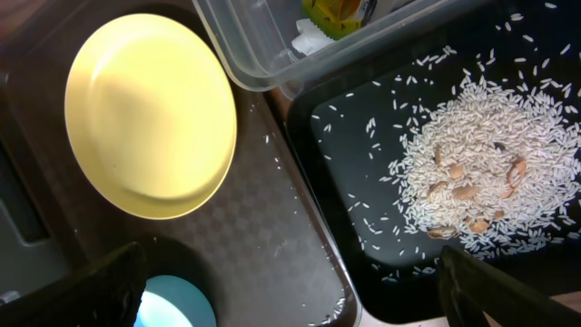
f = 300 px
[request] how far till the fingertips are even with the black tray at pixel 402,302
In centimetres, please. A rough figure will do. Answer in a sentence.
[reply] In the gripper's forward direction, the gap from the tips to the black tray at pixel 402,302 measures 10 centimetres.
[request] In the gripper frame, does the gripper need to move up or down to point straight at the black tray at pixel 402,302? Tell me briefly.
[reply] You'd move down.
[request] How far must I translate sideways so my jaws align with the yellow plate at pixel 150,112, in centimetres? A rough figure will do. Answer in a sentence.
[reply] With respect to the gripper tips, the lateral displacement of the yellow plate at pixel 150,112 is 13 centimetres left.
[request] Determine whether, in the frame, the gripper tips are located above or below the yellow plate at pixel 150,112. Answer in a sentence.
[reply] In the frame, the gripper tips are below the yellow plate at pixel 150,112.
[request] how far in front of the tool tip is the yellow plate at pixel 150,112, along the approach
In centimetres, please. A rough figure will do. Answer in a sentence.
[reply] The fingertips would draw level with the yellow plate at pixel 150,112 after a forward move of 21 centimetres.
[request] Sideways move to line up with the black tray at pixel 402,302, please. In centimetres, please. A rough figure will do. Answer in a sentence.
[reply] The left/right gap between the gripper fingers and the black tray at pixel 402,302 measures 10 centimetres right.
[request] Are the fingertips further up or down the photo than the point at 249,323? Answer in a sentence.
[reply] In the photo, the fingertips appear further up.
